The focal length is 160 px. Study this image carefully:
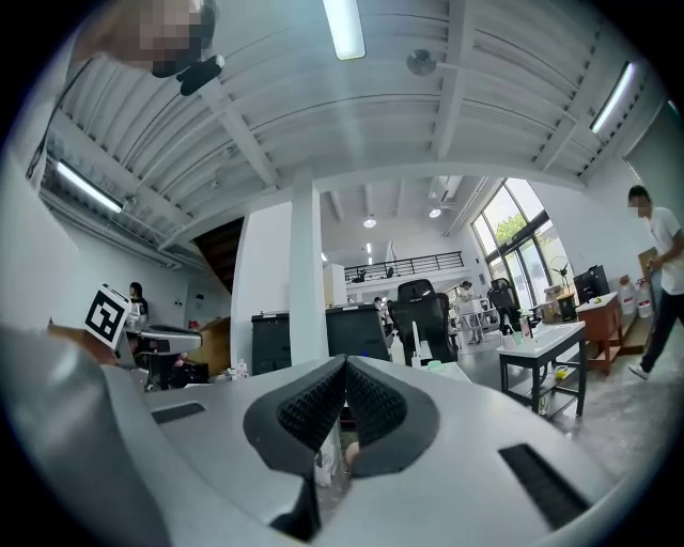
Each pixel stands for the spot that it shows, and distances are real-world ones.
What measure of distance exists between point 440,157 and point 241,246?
2.585 m

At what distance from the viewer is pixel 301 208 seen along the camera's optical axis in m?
1.455

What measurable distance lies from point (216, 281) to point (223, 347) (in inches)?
133.14

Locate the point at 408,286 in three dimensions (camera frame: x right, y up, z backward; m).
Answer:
(0.558, -0.109, -1.355)

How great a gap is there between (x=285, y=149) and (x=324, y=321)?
1804 mm

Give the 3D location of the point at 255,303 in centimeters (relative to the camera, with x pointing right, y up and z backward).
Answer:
(-110.5, -36.6, -184.0)

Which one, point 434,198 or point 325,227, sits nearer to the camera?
point 434,198

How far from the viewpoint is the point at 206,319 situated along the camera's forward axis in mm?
3331

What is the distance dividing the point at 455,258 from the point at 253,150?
26.079 ft

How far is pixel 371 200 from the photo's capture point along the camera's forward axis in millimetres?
6350

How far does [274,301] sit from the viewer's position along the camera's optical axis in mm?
2229

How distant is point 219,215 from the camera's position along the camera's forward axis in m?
1.821

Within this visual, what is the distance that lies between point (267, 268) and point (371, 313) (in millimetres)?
1626

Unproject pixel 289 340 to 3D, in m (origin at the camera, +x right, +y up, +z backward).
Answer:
(-0.522, -0.615, -1.401)

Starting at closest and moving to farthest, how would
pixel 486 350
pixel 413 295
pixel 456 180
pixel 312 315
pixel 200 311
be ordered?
pixel 312 315 < pixel 413 295 < pixel 486 350 < pixel 200 311 < pixel 456 180

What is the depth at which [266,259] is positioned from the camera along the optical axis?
220.5 centimetres

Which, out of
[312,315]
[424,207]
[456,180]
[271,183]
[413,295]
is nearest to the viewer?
[312,315]

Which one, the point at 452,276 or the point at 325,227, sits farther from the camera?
the point at 325,227

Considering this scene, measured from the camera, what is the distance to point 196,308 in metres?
3.174

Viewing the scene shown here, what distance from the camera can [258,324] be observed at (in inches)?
57.95

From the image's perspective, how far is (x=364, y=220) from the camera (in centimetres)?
659.1

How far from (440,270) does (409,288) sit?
614.0 centimetres
